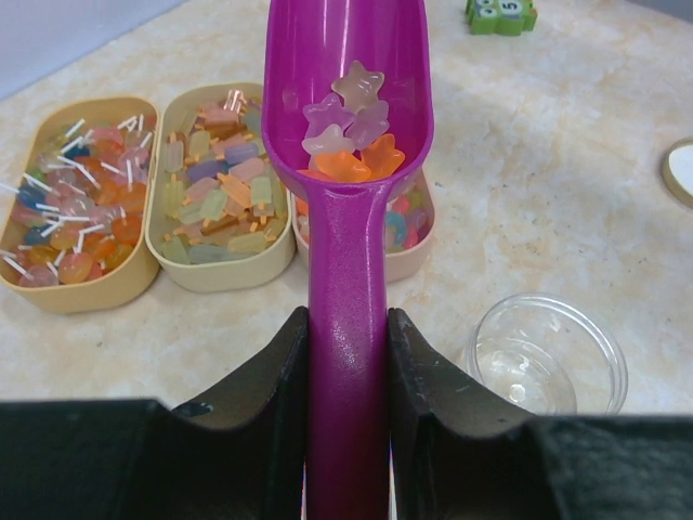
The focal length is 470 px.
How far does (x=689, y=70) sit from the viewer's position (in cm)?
46.9

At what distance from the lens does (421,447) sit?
0.074 m

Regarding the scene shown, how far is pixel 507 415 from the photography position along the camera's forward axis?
0.074 metres

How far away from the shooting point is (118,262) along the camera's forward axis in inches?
12.97

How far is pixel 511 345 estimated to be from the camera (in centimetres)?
31.7

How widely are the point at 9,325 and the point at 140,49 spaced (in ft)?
1.083

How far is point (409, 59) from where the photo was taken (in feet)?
0.557

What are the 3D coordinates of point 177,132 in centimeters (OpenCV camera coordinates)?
(-13.9, -10.5, 38.4)

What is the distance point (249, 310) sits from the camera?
336 millimetres

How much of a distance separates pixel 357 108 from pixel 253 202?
0.622 ft

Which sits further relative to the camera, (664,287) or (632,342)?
(664,287)

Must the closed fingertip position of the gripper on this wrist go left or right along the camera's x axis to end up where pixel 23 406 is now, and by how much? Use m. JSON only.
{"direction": "left", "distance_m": 0.025}

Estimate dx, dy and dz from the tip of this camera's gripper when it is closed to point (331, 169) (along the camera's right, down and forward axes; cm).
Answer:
(-0.6, -5.1, 1.4)

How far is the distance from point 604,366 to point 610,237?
10.9 cm

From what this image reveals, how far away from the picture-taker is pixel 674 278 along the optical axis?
1.116ft

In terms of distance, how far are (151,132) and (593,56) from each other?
17.55 inches

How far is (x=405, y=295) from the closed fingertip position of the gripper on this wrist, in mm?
195

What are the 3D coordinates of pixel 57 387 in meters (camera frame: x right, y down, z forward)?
(-0.191, 0.084, 0.309)

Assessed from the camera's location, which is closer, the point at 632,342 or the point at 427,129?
the point at 427,129

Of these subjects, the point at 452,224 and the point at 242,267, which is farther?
the point at 452,224

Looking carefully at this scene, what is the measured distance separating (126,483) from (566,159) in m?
0.441

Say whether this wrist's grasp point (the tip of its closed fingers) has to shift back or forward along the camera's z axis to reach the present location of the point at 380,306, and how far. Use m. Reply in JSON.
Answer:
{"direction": "back", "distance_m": 0.021}

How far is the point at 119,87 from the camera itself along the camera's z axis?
1.562 ft

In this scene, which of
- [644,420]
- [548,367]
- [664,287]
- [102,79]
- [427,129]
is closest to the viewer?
[644,420]

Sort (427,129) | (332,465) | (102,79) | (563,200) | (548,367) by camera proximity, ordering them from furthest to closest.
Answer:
(102,79) > (563,200) > (548,367) > (427,129) > (332,465)

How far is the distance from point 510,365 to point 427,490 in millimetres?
260

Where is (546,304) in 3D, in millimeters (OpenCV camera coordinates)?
(142, 32, 331)
